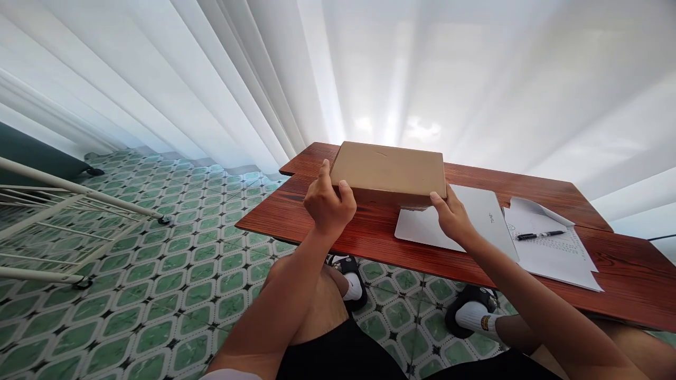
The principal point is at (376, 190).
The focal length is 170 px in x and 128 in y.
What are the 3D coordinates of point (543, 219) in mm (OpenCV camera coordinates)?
(458, 105, 459)

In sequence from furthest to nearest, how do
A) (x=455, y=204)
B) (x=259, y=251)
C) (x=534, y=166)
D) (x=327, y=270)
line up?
(x=259, y=251), (x=534, y=166), (x=327, y=270), (x=455, y=204)

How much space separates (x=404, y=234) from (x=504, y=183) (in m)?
0.471

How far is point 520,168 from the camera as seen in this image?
2.067 ft

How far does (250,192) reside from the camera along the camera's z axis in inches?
42.67

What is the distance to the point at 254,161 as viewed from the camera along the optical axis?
914 mm

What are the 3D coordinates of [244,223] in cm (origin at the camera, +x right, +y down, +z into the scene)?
(-30.4, 10.2, 38.4)

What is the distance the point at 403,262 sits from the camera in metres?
0.343

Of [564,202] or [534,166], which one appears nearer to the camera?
[564,202]

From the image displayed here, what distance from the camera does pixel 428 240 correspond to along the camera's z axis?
36.4cm

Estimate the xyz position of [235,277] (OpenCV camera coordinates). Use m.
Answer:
(-0.612, 0.498, 0.722)

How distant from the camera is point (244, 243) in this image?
83.3 cm

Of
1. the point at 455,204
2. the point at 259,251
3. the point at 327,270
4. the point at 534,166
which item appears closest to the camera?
the point at 455,204

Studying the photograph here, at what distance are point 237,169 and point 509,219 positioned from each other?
1.370 metres

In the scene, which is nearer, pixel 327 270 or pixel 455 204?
pixel 455 204

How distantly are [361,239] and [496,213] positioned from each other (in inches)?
14.29

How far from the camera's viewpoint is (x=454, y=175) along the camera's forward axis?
58.6cm

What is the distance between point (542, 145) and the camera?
1.843ft

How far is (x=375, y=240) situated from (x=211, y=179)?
4.592ft

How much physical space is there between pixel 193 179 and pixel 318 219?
146.7cm

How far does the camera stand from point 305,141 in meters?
0.665

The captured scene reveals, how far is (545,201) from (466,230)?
0.470m

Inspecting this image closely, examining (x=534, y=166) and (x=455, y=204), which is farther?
(x=534, y=166)
